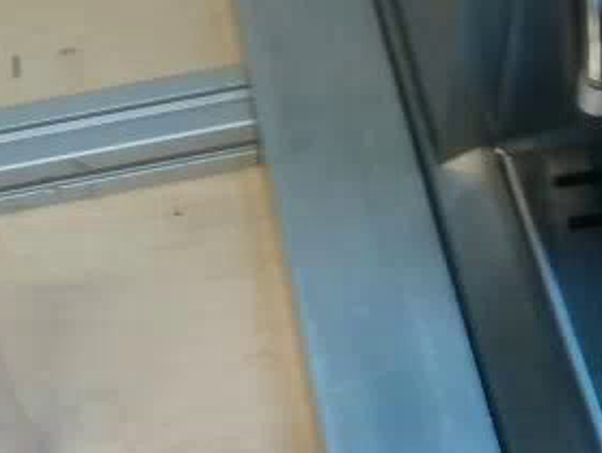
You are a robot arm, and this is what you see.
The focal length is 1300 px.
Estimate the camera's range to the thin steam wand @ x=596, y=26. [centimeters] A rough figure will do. 40 centimeters from the camera.
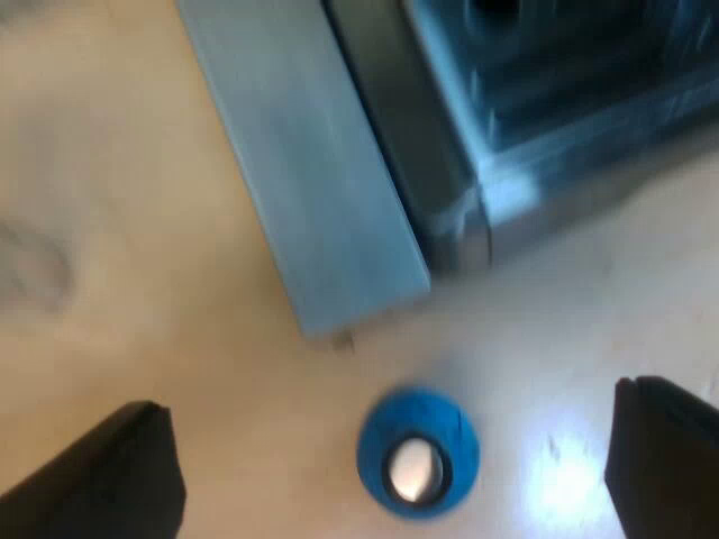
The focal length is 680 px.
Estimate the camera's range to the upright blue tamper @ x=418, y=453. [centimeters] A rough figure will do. 28 centimeters from the camera.
